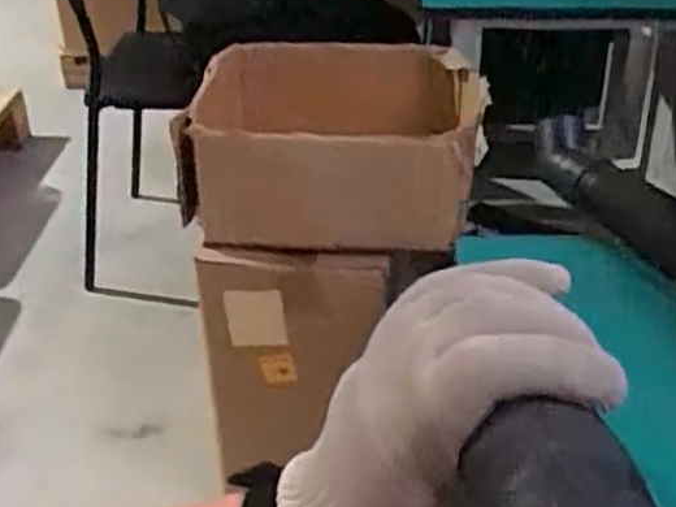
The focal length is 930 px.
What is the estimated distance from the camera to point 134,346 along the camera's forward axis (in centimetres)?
198.6

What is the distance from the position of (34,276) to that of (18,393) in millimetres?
284

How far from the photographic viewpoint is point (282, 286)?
1.258 metres

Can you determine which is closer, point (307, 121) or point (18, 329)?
point (307, 121)

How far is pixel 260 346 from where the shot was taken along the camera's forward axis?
1.301 metres

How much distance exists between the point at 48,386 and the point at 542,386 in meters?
1.861

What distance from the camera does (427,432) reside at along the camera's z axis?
0.310 m

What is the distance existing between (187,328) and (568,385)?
1.710 metres

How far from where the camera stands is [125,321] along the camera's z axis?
6.549 ft

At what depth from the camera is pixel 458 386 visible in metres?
0.301

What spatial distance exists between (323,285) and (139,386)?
33.20 inches

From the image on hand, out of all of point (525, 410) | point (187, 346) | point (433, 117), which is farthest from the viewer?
point (187, 346)

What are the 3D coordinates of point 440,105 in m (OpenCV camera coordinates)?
(0.151, -0.218, 1.376)

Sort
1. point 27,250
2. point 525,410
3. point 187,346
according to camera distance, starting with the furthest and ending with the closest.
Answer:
point 27,250
point 187,346
point 525,410

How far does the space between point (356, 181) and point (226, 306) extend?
26.0 centimetres

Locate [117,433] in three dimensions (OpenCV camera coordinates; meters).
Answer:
(-0.459, 0.376, 1.926)

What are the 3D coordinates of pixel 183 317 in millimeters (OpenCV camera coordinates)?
(-324, 136, 1947)

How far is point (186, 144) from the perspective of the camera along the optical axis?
123.1cm

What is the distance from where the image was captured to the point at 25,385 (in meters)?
2.006

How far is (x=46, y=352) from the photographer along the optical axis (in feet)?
6.662

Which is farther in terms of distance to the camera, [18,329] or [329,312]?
[18,329]

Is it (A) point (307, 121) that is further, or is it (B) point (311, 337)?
(A) point (307, 121)

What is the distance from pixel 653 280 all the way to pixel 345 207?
582mm
